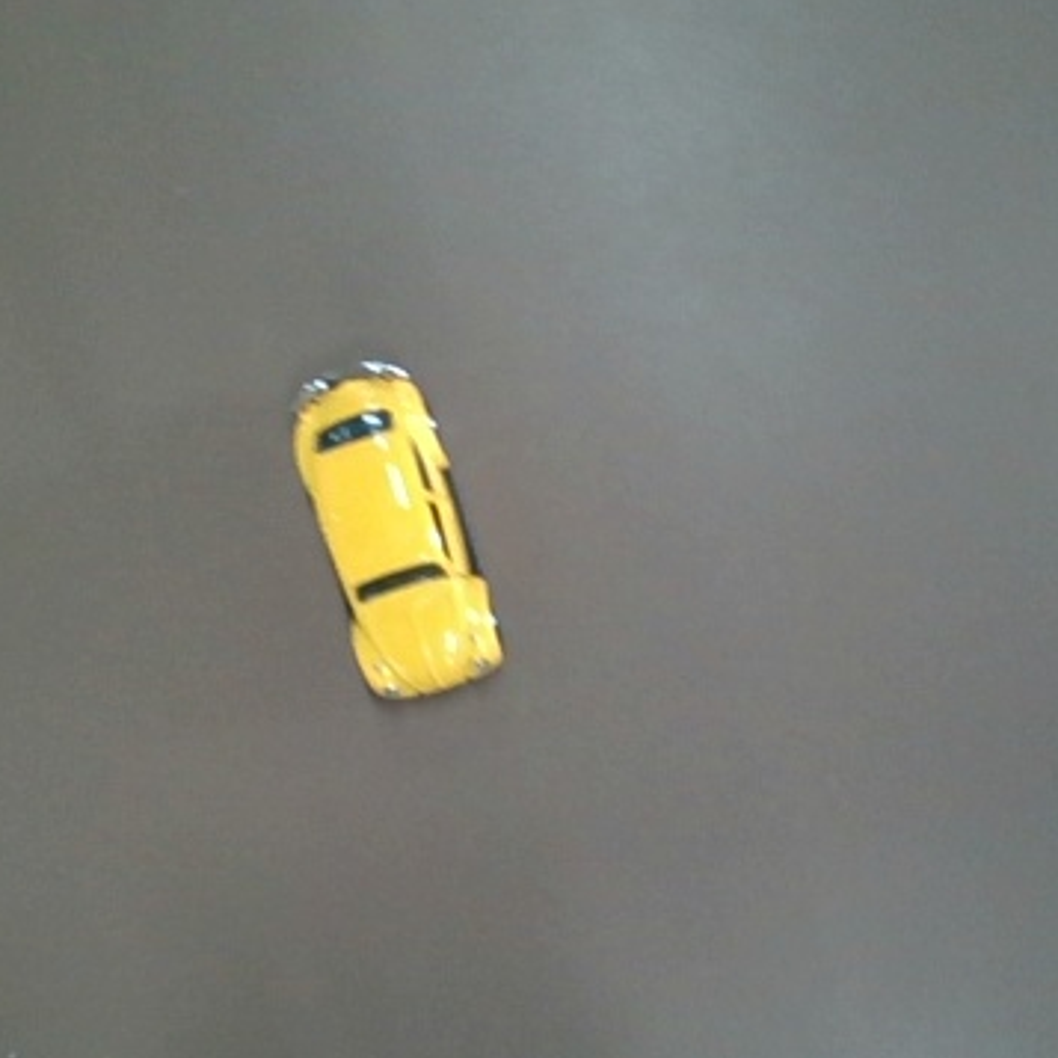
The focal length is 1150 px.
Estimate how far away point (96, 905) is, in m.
0.413
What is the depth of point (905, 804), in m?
0.393
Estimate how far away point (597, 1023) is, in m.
0.406
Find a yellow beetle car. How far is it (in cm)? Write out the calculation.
Location: (377, 478)
Edge pixels: (347, 374), (442, 689)
Size in the image = √((442 − 347)² + (689 − 374)²) = 329 px
Actual size ≈ 10.7 cm
Depth = focal length × actual size ÷ size in the image = 1150 × 10.7 ÷ 329 = 37.4 cm
